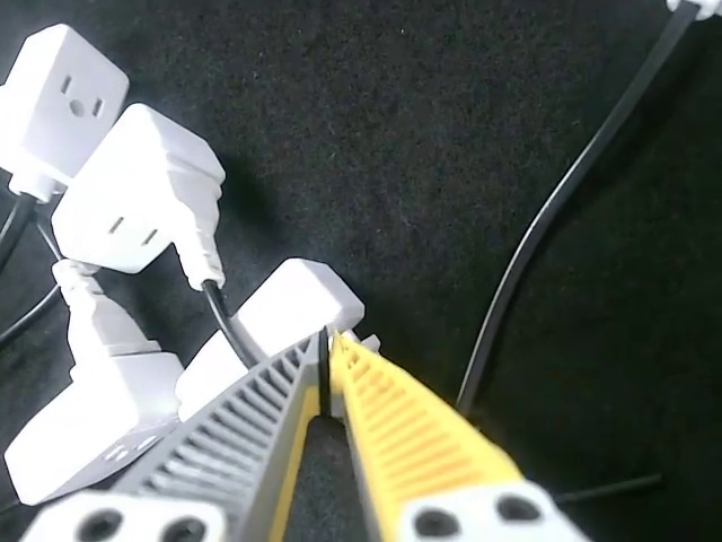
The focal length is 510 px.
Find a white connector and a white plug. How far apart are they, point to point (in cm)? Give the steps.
White connector: at (143, 194), depth ≈ 14.8 cm
White plug: at (63, 90), depth ≈ 16.1 cm
Gap in the image plane ≈ 4.6 cm
Depth gap = 16.1 - 14.8 = 1.3 cm
Straight-line distance = √(gap in the image plane² + depth gap²) = √(4.6² + 1.3²) = 4.8 cm
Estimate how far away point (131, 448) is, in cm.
14.2
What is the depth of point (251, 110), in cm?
17.2
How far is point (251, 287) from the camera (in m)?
0.161
